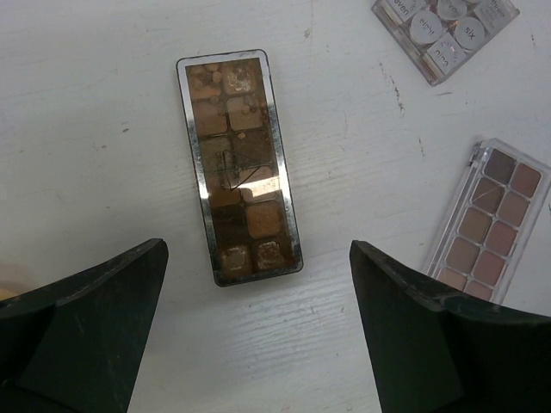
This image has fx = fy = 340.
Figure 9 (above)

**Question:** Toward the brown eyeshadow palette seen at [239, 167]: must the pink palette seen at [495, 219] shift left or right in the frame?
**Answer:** left

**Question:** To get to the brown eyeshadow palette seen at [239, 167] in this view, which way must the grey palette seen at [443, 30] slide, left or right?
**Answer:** left

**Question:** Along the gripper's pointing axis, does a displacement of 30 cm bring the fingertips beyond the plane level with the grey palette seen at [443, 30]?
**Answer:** yes

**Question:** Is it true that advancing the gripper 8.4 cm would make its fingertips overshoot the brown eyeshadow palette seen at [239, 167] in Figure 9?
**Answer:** yes

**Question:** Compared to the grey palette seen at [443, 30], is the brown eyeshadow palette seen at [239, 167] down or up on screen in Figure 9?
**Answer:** down

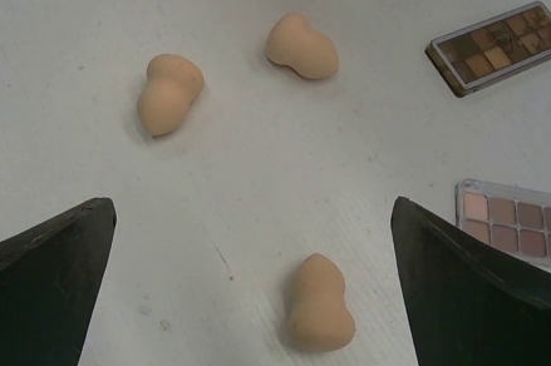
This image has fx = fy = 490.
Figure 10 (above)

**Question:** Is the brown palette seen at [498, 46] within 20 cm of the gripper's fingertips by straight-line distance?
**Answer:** no

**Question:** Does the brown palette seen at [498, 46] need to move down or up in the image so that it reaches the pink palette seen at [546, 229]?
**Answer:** down

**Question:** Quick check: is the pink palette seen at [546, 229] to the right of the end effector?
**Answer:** yes

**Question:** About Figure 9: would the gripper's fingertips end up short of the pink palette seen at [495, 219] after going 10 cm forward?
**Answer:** no

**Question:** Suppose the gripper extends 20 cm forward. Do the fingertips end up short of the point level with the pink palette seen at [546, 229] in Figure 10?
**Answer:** no

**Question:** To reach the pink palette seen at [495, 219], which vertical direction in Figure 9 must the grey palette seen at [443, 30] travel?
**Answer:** down

